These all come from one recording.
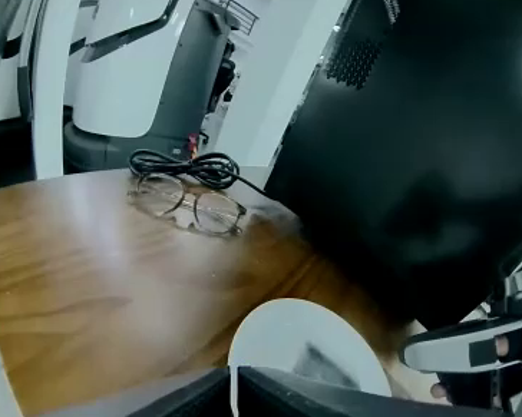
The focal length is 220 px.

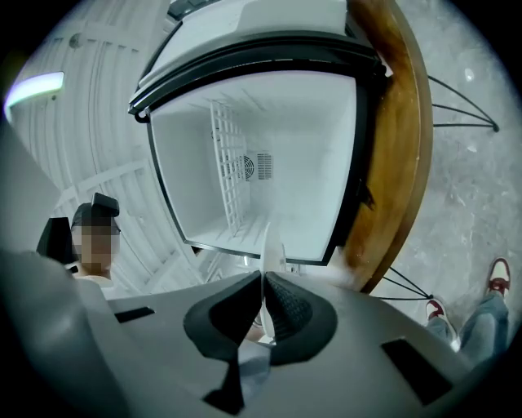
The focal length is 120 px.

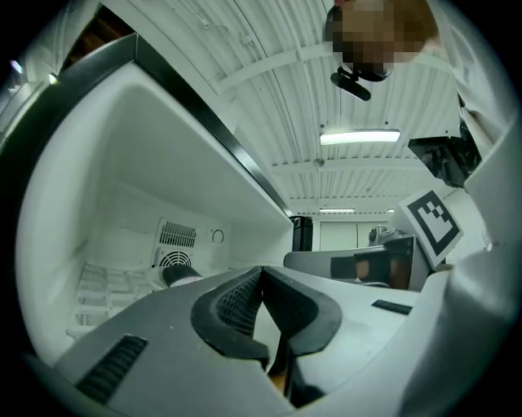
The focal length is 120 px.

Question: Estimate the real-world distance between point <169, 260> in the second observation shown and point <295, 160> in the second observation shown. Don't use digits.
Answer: Three hundred twenty-six centimetres

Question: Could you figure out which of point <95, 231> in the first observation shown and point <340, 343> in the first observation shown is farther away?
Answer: Point <95, 231> in the first observation shown

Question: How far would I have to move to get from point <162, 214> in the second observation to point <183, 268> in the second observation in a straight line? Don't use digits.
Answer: One hundred seventy-two centimetres

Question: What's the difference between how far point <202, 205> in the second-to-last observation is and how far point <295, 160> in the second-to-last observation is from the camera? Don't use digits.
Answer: Nine centimetres

